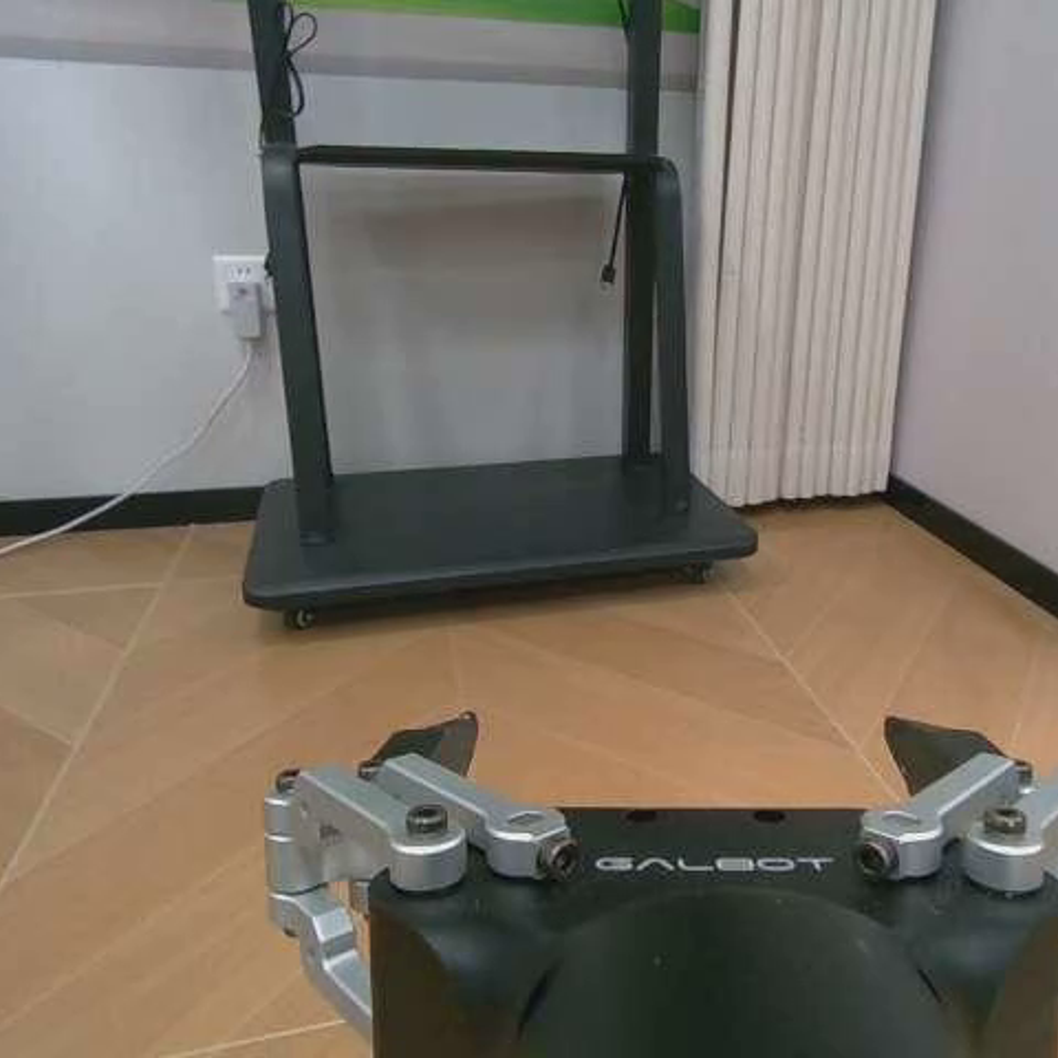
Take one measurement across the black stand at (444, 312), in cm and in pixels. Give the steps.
Actual size: about 55.0 cm
Endpoints: (278, 312), (684, 312)
Size in the image = 684 - 278 = 406 px
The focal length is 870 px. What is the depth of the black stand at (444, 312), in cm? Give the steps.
Distance from the camera = focal length * actual size / size in the image = 870 * 55.0 / 406 = 117.9 cm
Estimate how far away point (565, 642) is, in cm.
112.4
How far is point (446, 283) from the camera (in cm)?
141.4
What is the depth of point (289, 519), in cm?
125.9
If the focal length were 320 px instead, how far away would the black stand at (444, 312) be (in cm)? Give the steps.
Distance from the camera = focal length * actual size / size in the image = 320 * 55.0 / 406 = 43.3 cm
